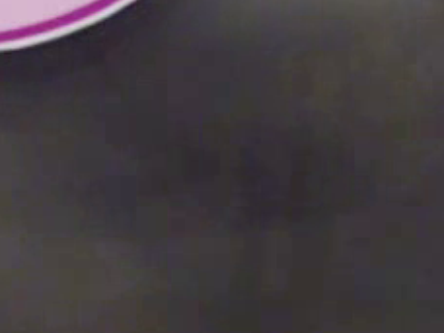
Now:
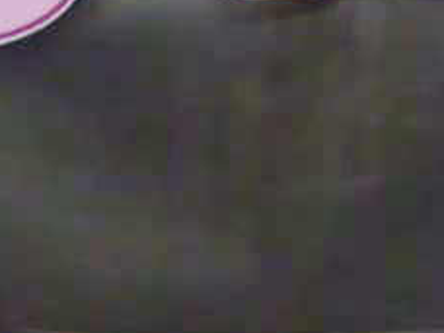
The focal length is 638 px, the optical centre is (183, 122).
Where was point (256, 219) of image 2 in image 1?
[442, 332]
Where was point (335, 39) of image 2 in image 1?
out of view
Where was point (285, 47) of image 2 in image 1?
out of view
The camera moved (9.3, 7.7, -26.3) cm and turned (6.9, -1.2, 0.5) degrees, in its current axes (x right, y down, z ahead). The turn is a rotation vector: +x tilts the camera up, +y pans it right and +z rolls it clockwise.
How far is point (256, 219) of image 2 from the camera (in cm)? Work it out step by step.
In image 1: (442, 332)
Lens distortion: too large to triangulate
Depth ~ 57.3 cm
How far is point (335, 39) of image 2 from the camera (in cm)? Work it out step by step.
In image 1: out of view, so can't triangulate
Depth ~ 53.3 cm
